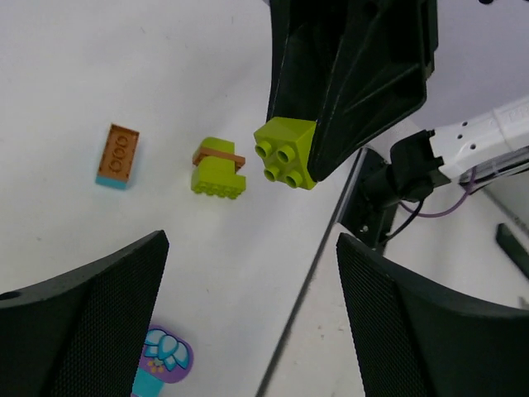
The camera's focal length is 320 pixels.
Of the statements the lime green lego at (283, 140) is nearer or the orange-brown lego at (121, 141) is nearer, regarding closeness to the lens, which one is an error? -> the orange-brown lego is nearer
If the gripper were directly over the lime green lego at (283, 140) but should be over the orange-brown lego at (121, 141), which way should it shift to correct the error, right or left? -> left
Which way, left or right, should the view swing so the shot moves off the lime green lego at (283, 140) and onto the orange-brown lego at (121, 141)? -> left
If a portrait-mode effect kept the foreground crisp and blurred the background, which of the lime green lego at (283, 140) or the orange-brown lego at (121, 141) would end up sharper? -> the lime green lego
